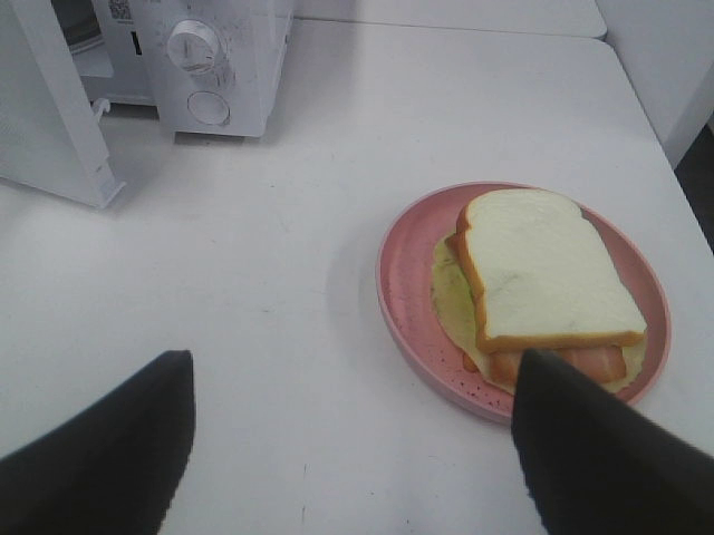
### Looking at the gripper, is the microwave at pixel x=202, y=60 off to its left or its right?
left

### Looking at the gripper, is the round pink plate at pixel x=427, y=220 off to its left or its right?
right

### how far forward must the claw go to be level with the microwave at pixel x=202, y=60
36.0 centimeters

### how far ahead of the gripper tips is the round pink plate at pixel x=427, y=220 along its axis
33.3 centimeters

